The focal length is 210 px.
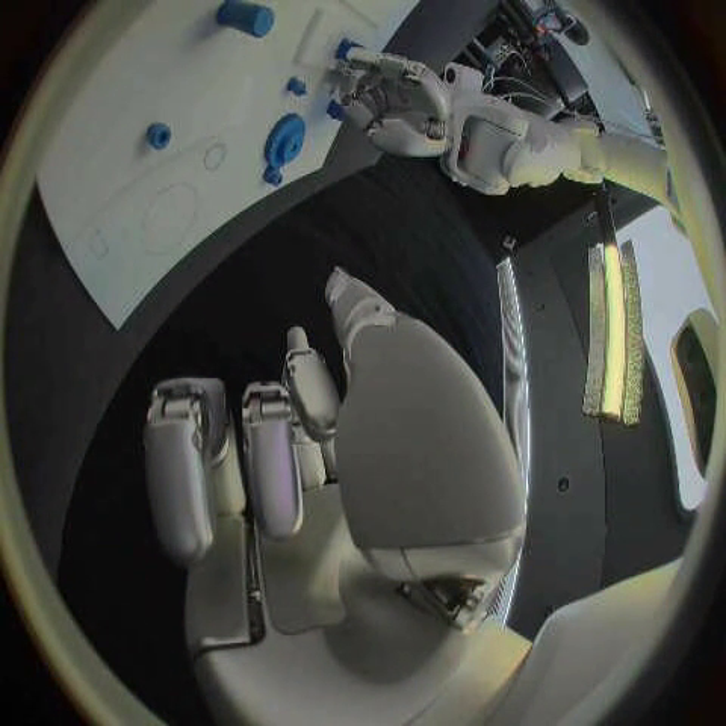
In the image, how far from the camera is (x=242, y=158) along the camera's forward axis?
0.512ft

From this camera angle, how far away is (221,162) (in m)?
0.135
